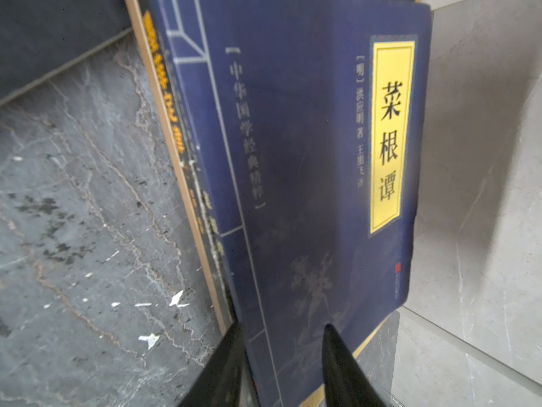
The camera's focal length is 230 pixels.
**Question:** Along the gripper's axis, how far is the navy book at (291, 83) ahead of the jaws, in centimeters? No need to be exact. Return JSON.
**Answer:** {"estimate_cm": 3}

